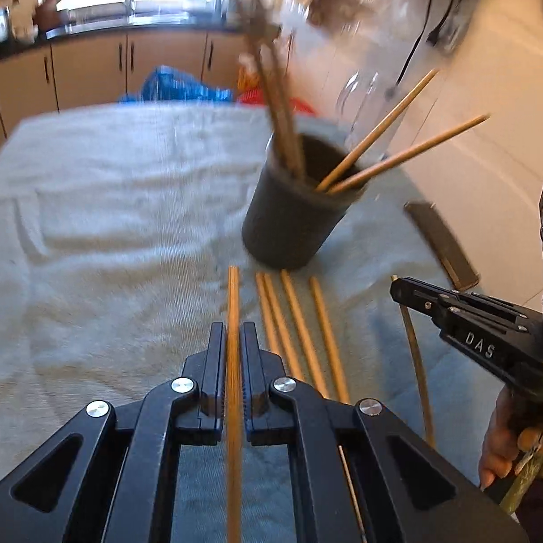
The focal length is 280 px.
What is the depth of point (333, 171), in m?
0.206
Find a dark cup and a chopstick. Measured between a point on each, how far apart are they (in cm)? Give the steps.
Dark cup: at (289, 220), depth ~ 20.3 cm
Chopstick: at (353, 182), depth ~ 18.7 cm
Offset in the image plane ~ 5.6 cm
Depth offset = 20.3 - 18.7 = 1.6 cm
Distance = sqrt(offset in the image plane**2 + depth offset**2) = sqrt(5.6**2 + 1.6**2) = 5.8 cm
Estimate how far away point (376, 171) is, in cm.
17.6
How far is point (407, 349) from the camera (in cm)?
21.9
